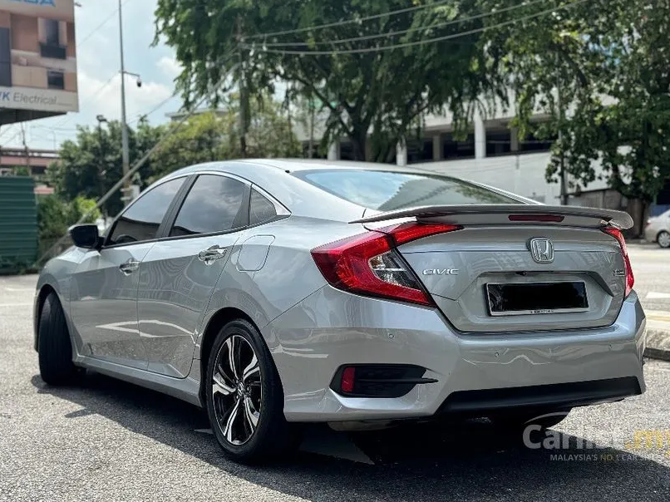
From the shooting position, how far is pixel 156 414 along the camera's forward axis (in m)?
5.51

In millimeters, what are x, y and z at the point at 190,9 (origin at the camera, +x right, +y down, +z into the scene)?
(-5019, -8404, 31002)

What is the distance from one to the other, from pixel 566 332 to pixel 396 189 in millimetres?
1207

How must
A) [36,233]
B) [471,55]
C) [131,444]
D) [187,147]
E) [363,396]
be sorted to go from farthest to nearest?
1. [187,147]
2. [471,55]
3. [36,233]
4. [131,444]
5. [363,396]

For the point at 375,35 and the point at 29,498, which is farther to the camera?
the point at 375,35

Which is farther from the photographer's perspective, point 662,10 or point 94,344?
point 662,10

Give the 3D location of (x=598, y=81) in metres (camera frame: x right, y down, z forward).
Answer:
(9.39, -6.02, 31.73)

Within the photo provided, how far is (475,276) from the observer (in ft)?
12.3

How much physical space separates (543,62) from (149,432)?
28877 millimetres

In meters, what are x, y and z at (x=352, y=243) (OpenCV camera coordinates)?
(0.08, -0.03, 3.79)

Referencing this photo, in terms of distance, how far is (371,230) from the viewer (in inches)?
150

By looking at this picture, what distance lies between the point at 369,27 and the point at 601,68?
8.43 m

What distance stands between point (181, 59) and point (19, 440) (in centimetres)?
2926

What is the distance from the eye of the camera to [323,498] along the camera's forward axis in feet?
12.2

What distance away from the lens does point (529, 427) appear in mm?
4862

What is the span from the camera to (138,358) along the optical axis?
5287 millimetres

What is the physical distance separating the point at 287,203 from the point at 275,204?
0.10 m

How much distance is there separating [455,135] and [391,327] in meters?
32.4

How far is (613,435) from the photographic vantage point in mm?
4761

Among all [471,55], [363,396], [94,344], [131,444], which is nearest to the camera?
[363,396]

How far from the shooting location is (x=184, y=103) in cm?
3221

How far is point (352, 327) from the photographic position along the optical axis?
12.1 ft

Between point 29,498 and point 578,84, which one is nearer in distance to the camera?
point 29,498
